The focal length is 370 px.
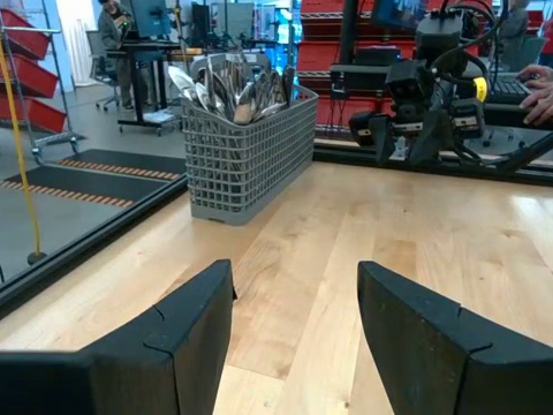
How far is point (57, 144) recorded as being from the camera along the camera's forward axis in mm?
3962

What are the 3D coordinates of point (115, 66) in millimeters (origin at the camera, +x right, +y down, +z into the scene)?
(-1961, -1719, 4496)

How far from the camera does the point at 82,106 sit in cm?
510.7

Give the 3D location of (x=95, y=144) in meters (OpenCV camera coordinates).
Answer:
(-1.987, -0.686, 4.029)

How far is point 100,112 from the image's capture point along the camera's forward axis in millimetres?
5066

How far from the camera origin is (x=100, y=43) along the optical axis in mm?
4479

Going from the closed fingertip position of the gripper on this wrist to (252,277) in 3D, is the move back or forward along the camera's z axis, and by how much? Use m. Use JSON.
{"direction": "forward", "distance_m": 0.283}

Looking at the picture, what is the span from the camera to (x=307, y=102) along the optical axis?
2.056 ft

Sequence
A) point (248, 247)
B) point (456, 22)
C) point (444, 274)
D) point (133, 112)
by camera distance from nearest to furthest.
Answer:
point (444, 274)
point (248, 247)
point (456, 22)
point (133, 112)

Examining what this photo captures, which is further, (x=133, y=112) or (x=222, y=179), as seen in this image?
(x=133, y=112)

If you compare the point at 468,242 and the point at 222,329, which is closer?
the point at 222,329

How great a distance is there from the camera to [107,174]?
10.563ft

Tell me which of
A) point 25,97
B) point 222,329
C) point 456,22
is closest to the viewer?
point 222,329

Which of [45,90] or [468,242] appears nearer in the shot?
[468,242]

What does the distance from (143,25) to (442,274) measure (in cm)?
479.8

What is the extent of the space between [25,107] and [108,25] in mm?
1508

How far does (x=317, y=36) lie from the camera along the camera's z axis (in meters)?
2.636

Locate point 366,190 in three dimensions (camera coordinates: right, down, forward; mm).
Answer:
(150, -28, 626)

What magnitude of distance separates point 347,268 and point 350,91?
41.66 inches

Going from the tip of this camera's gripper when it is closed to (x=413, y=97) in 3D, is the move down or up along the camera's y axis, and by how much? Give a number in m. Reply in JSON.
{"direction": "up", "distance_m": 0.174}

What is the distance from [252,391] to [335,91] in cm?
123.7

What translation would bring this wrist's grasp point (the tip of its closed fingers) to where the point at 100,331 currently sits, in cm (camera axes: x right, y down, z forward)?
(-15.9, 8.6, 20.5)

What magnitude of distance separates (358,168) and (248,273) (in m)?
0.406

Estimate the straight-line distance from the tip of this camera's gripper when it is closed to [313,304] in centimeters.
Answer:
25.8

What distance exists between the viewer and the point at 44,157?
11.861ft

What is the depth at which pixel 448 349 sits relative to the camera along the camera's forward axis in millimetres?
67

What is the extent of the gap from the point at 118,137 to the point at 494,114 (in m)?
4.088
